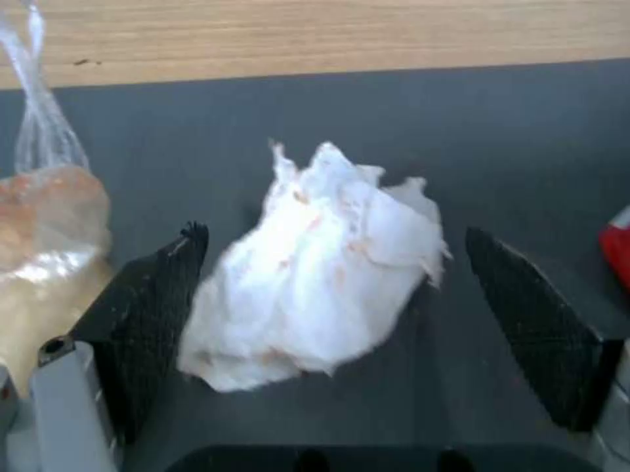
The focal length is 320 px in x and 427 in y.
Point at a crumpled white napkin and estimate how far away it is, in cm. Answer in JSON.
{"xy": [315, 268], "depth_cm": 11.3}
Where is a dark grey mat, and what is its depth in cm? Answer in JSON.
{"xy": [197, 131], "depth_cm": 17.5}
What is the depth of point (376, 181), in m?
0.153
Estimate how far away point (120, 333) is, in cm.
7.3
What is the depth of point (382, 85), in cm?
20.7
